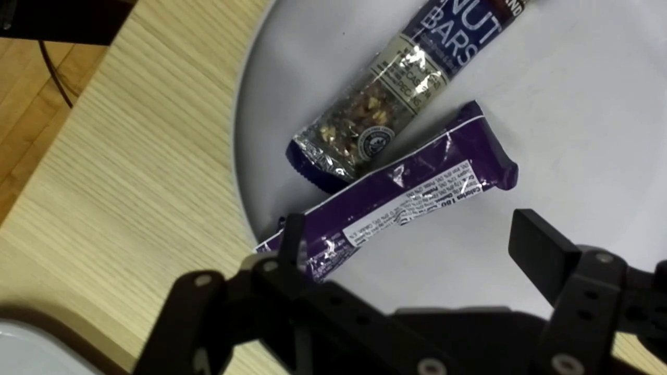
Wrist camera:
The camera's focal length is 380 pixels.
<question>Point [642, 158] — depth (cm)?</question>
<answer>20.6</answer>
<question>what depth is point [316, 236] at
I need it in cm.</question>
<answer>19.7</answer>
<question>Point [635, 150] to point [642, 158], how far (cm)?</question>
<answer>0.6</answer>
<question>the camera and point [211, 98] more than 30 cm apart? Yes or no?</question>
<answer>No</answer>
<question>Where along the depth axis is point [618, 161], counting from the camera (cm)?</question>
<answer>20.7</answer>
